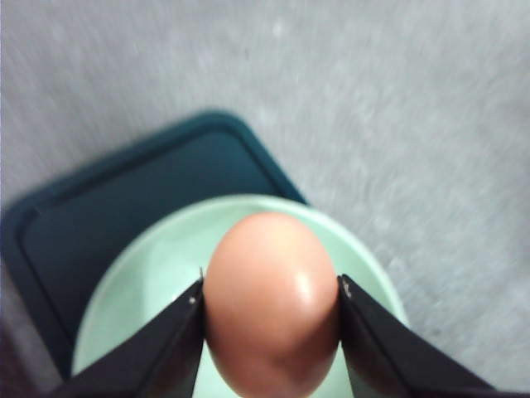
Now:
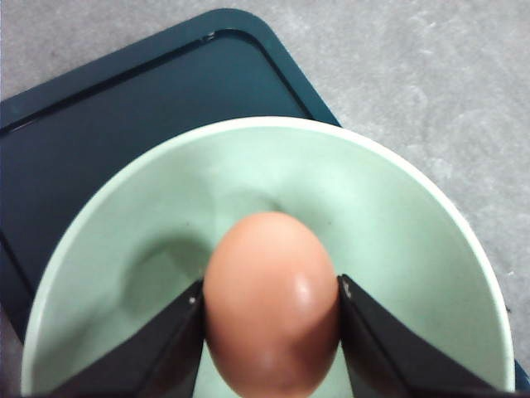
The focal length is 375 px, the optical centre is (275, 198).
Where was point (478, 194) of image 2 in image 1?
[410, 242]
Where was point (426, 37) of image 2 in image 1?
[366, 124]
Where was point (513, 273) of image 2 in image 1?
[439, 303]
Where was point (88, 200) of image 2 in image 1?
[109, 257]
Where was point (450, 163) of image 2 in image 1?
[386, 219]
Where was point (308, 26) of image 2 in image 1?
[276, 120]
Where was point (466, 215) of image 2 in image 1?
[401, 259]
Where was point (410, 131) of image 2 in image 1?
[355, 195]
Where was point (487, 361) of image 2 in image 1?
hidden
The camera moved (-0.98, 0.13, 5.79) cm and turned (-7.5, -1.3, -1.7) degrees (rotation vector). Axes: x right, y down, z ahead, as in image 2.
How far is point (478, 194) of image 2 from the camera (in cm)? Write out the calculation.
Match in image 1: (410, 242)
Lens distortion: small
Corrected for the turn = (410, 242) rotated by (7.5, 1.3, 1.7) degrees = (418, 197)
Shift in x = 418 - 478 = -60 px
Pixels from centre = 418 - 275 = 143 px
Depth = (focal length × move right - pixels from centre × move ahead) / shift = (375 × (-0.98) - 143 × 5.79) / (-60) = (-367.5 - 827.97) / (-60) = -1195.47 / (-60) = 19.9 cm
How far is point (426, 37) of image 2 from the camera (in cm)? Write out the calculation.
Match in image 1: (366, 124)
Lens distortion: small
Corrected for the turn = (366, 124) rotated by (7.5, 1.3, 1.7) degrees = (381, 74)
Shift in x = 381 - 426 = -45 px
Pixels from centre = 381 - 275 = 106 px
Depth = (focal length × move right - pixels from centre × move ahead) / shift = (375 × (-0.98) - 106 × 5.79) / (-45) = (-367.5 - 613.74) / (-45) = -981.24 / (-45) = 21.8 cm
